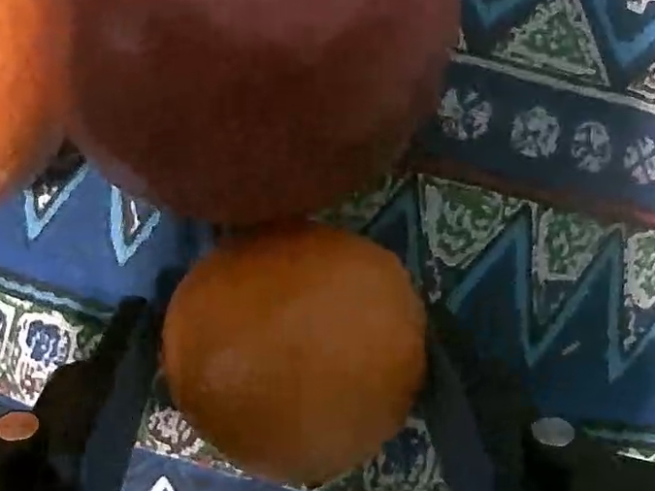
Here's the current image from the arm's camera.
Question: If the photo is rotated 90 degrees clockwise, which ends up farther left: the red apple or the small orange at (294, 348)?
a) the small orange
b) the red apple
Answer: a)

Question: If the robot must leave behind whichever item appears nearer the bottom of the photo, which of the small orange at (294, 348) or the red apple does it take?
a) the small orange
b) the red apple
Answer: b)

